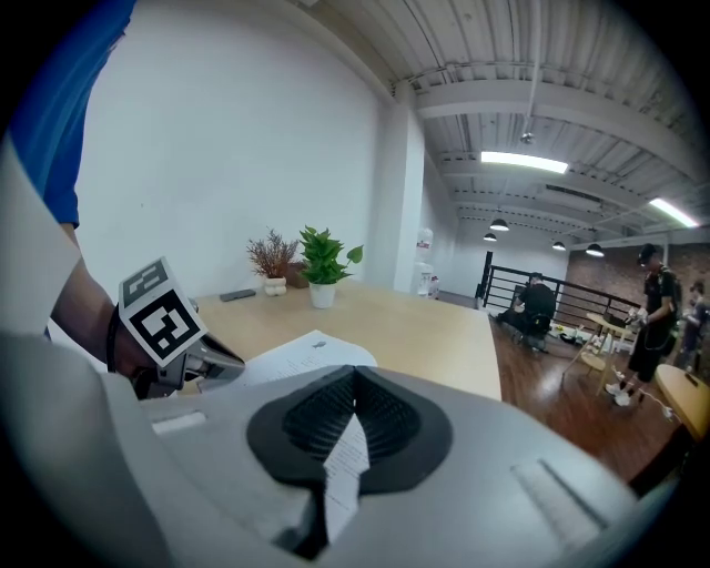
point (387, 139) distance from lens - 1356 mm
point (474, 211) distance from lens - 4611 mm
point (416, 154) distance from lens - 1475 mm
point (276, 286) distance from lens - 693 mm
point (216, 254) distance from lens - 613 mm
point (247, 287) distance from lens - 762 mm
